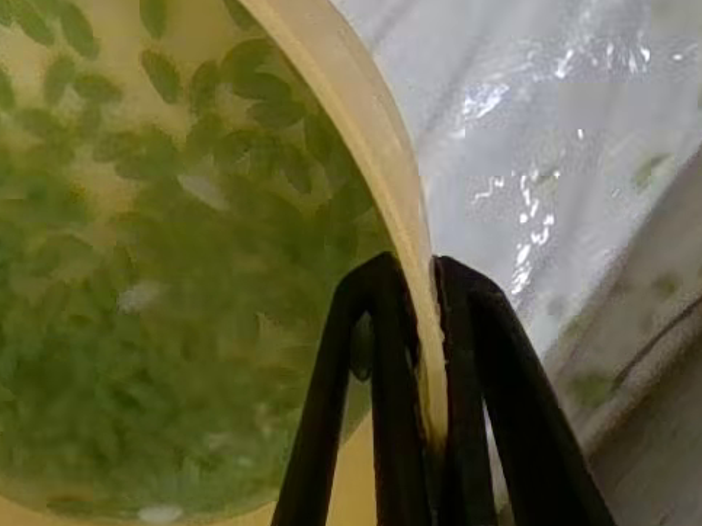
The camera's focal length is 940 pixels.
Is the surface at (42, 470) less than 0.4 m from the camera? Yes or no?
yes
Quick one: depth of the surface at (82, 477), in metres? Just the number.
0.188
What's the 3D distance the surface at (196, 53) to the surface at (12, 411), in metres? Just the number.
0.084
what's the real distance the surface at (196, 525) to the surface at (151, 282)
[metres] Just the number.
0.051
